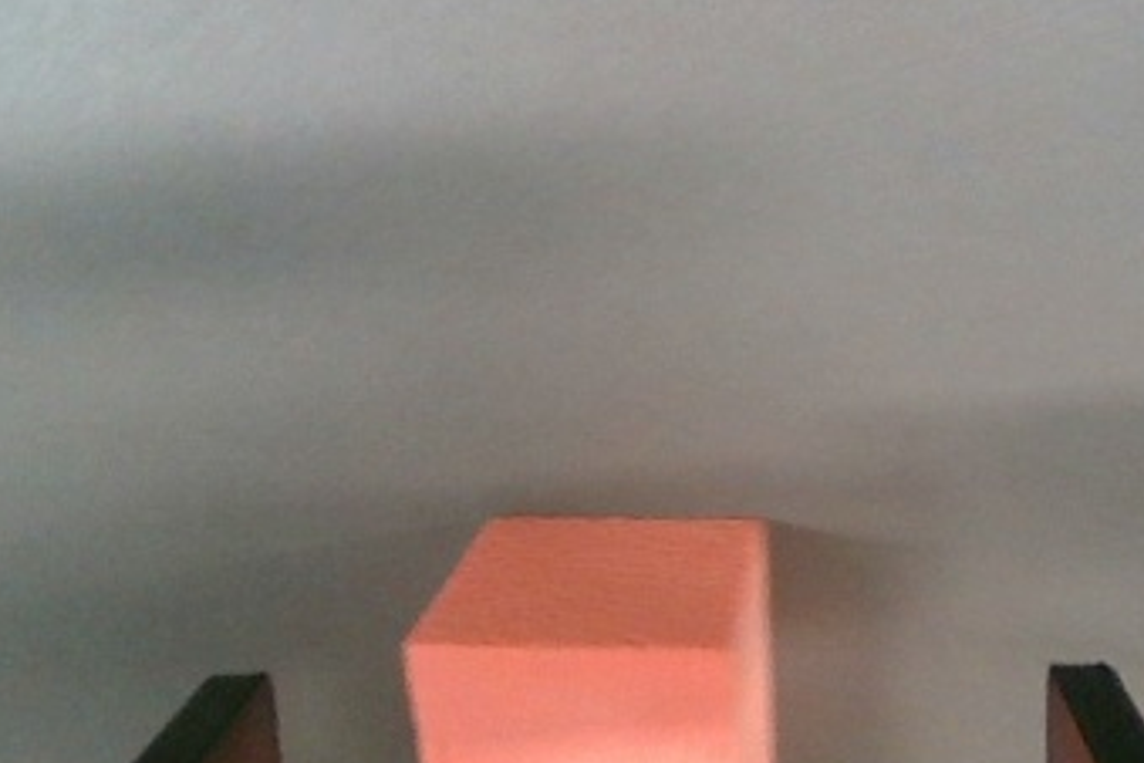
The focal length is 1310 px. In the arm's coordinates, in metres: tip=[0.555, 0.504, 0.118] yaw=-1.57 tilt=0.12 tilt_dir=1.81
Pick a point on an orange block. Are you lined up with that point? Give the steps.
Orange block: pixel (598, 747)
Where the gripper would land: (754, 427)
Offset right in the image ~ -0.021 m
Offset up in the image ~ -0.039 m
Image right, in the arm's axes = (cos(yaw), sin(yaw)) = (cos(-1.57), sin(-1.57)) = (0.001, -1.000)
Image up, in the arm's axes = (-sin(yaw), cos(yaw)) = (1.000, 0.001)
Move = offset right * image right + offset up * image up = -0.021 * (0.001, -1.000) + (-0.039) * (1.000, 0.001) = (-0.039, 0.021) m
Goal = tip + move = (0.555, 0.504) + (-0.039, 0.021) = (0.516, 0.525) m
Length of the move = sqrt((-0.039)**2 + 0.021**2) = 0.044 m
Lined up (within 0.02 m)? 0.044 >= 0.02, so no
